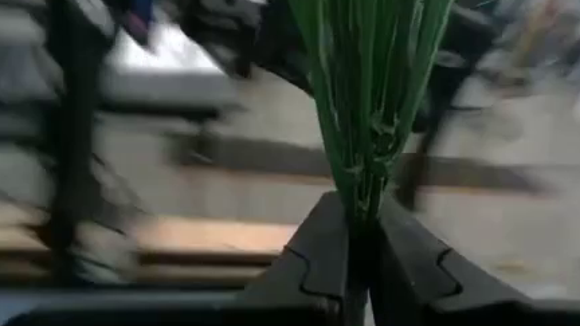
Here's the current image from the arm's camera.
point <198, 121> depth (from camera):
1.033 m.
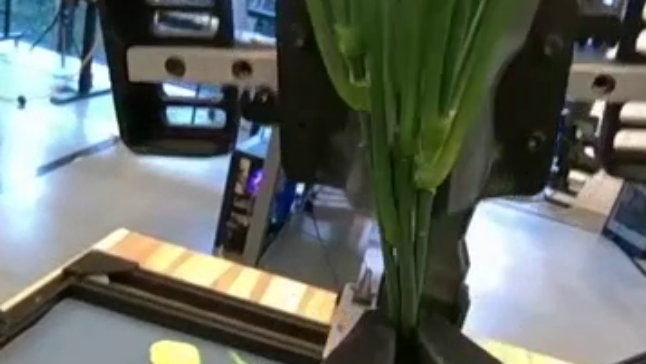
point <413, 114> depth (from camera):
0.097 m.
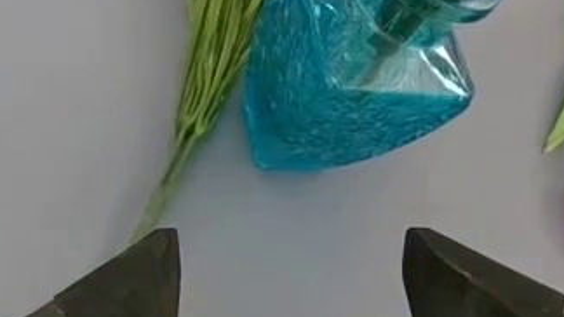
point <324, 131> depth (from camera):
0.220 m.
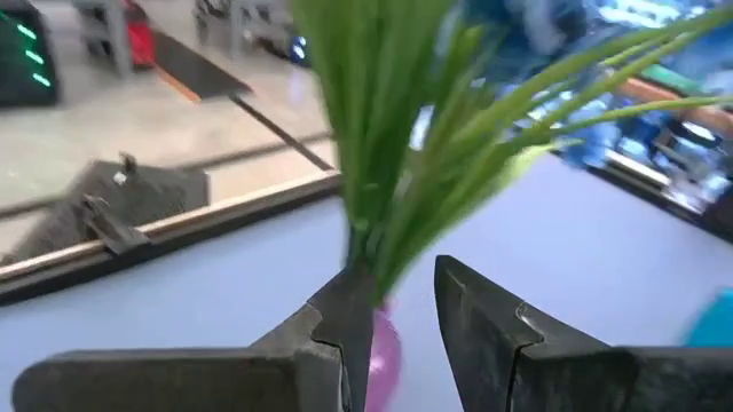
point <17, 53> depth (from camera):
1.781 m.
